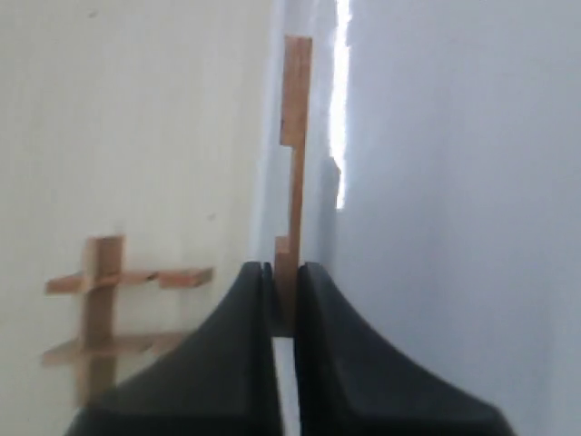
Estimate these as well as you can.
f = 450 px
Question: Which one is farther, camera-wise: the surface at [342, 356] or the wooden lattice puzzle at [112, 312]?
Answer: the wooden lattice puzzle at [112, 312]

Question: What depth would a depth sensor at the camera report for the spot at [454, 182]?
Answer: 8.4 inches

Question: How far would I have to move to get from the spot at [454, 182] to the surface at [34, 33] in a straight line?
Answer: 9.5 inches

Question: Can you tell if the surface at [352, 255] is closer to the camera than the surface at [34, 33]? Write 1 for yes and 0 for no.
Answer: 1

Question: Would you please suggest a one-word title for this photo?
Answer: Gripping

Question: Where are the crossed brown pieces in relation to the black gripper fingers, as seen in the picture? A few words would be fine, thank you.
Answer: To the left of them

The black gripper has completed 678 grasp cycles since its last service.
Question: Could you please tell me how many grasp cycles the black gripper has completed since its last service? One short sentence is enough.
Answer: The black gripper has completed 678 grasp cycles since its last service.

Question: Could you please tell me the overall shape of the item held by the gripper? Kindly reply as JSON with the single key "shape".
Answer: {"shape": "long and thin"}

